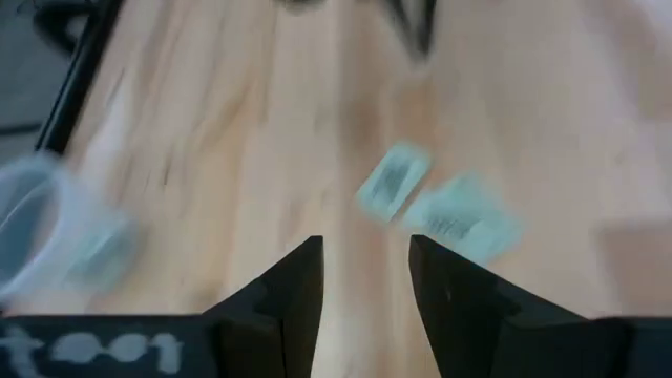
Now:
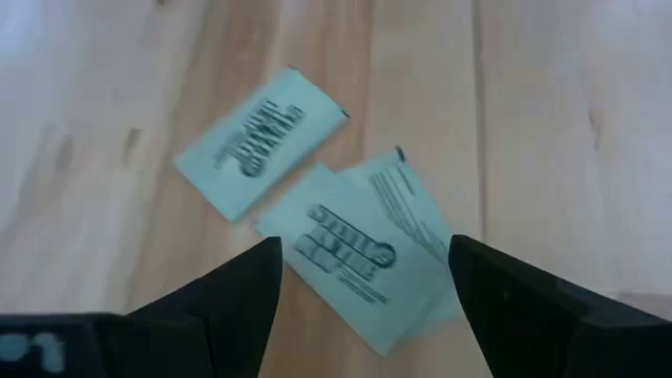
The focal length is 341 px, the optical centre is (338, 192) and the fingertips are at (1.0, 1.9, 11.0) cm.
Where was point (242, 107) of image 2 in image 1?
[377, 169]
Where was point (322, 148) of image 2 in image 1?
[422, 183]
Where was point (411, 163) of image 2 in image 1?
[470, 183]
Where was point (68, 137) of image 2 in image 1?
[293, 198]
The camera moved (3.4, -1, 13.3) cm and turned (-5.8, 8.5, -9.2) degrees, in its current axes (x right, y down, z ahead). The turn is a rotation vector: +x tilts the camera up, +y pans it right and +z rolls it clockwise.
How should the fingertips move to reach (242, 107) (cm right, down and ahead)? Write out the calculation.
In image 1: (377, 169)
Lens distortion: small
Without the rotation = (377, 169) rotated by (5.8, -8.5, 9.2) degrees = (333, 137)
Disparity in x = 333 - 242 = 91 px
Pixels from centre = 333 - 338 = -5 px
Depth = (focal length * move right - pixels from centre * move ahead) / disparity = (341 * 3.4 - (-5) * 13.3) / 91 = (1159.4 - (-66.5)) / 91 = 1225.9 / 91 = 13.5 cm
Right of the camera = (x - centre x) * depth / focal length = (242 - 338) * 13.5 / 341 = -3.8 cm
Down from the camera = (y - centre y) * depth / focal length = (107 - 192) * 13.5 / 341 = -3.4 cm
Offset = (right, down, depth) - fingertips = (-3.8, -3.4, 13.5) - (1.0, 1.9, 11.0) = (-4.8, -5.3, 2.5) cm
If I closed now, would that point be between the fingertips? no
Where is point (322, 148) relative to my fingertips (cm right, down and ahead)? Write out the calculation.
In image 1: (422, 183)
Lens distortion: small
Without the rotation = (422, 183) rotated by (5.8, -8.5, 9.2) degrees = (373, 158)
Disparity in x = 373 - 322 = 51 px
Pixels from centre = 373 - 338 = 35 px
Depth = (focal length * move right - pixels from centre * move ahead) / disparity = (341 * 3.4 - 35 * 13.3) / 51 = (1159.4 - 465.5) / 51 = 693.9 / 51 = 13.6 cm
Right of the camera = (x - centre x) * depth / focal length = (322 - 338) * 13.6 / 341 = -0.6 cm
Down from the camera = (y - centre y) * depth / focal length = (148 - 192) * 13.6 / 341 = -1.8 cm
Offset = (right, down, depth) - fingertips = (-0.6, -1.8, 13.6) - (1.0, 1.9, 11.0) = (-1.6, -3.7, 2.6) cm
If I closed now, would that point be between the fingertips? no
